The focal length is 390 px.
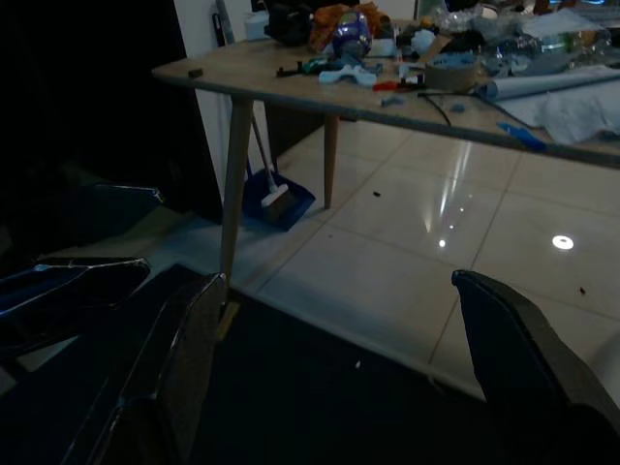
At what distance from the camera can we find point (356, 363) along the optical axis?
1.017 m

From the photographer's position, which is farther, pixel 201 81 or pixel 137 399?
pixel 201 81

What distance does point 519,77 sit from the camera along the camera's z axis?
0.603m

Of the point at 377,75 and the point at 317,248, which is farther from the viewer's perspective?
the point at 317,248

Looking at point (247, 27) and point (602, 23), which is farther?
point (247, 27)

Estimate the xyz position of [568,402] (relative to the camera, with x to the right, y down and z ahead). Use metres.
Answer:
(0.045, 0.031, 0.068)

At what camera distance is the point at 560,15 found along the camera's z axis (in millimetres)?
700

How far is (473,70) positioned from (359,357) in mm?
735

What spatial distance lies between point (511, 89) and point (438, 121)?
4.98 inches

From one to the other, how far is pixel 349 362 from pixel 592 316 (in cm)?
68.4

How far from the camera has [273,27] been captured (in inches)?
35.90

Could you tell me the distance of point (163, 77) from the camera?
0.814m

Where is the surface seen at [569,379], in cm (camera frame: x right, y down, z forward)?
(4.6, 2.7, 7.0)

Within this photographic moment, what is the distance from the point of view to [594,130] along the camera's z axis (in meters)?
0.458

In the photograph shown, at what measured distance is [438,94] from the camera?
599mm

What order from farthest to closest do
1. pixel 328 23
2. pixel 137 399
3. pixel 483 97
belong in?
pixel 328 23 > pixel 483 97 > pixel 137 399

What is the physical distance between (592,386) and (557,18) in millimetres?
823

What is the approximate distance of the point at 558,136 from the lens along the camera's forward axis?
1.520 ft

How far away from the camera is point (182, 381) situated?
0.251ft

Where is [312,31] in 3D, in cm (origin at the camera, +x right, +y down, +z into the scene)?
(0.6, -42.8, 86.0)

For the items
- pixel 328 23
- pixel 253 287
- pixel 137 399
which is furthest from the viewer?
pixel 253 287

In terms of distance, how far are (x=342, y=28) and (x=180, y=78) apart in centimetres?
33.5

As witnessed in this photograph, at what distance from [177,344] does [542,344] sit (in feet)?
0.228
